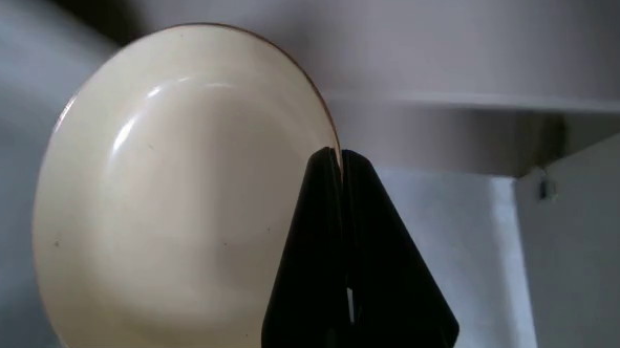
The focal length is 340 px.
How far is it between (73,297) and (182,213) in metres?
0.059

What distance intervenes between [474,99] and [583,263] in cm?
23.1

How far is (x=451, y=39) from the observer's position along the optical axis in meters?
0.280

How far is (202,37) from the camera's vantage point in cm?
15.8

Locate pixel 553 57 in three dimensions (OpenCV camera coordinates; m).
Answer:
(0.189, -0.091, 0.263)

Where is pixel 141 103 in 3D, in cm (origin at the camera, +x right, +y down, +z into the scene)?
(-8.7, -3.7, 17.8)

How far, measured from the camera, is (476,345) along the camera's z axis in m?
0.616

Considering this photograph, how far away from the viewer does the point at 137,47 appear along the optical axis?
164 millimetres

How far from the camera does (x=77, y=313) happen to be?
0.157 meters

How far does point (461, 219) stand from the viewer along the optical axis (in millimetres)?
667

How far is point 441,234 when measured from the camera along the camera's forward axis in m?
0.670

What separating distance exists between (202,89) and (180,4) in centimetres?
21.4

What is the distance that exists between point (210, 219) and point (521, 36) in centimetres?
27.1

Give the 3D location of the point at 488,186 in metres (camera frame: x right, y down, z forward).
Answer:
(0.349, 0.023, 0.667)

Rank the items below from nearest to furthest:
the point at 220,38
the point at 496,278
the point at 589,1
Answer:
1. the point at 220,38
2. the point at 589,1
3. the point at 496,278

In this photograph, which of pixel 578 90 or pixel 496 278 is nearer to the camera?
pixel 578 90

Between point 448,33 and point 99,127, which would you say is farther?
point 448,33

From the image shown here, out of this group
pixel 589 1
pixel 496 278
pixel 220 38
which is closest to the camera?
pixel 220 38

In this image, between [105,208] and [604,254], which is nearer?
[105,208]

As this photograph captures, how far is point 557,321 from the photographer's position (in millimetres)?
426

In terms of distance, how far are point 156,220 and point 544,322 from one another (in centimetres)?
51.9

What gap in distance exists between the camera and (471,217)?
0.663m

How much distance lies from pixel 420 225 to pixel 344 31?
1.581 feet
